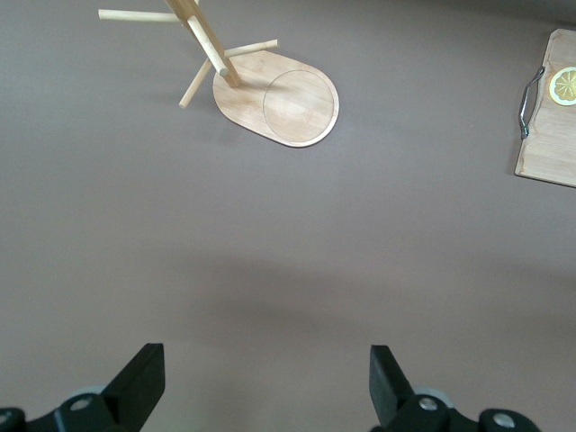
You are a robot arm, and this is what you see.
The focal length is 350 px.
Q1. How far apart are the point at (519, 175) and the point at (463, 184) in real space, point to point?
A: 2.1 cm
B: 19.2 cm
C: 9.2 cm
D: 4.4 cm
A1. C

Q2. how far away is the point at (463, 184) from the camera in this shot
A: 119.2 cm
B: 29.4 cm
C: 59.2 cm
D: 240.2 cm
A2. C

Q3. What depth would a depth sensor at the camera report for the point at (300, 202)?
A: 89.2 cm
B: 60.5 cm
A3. B

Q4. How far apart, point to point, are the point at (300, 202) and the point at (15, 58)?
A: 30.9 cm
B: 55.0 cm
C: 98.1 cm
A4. B

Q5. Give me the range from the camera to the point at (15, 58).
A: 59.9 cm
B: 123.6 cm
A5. A

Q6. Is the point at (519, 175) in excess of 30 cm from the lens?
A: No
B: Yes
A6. B

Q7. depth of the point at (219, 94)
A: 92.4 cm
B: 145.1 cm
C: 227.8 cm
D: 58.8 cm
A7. D

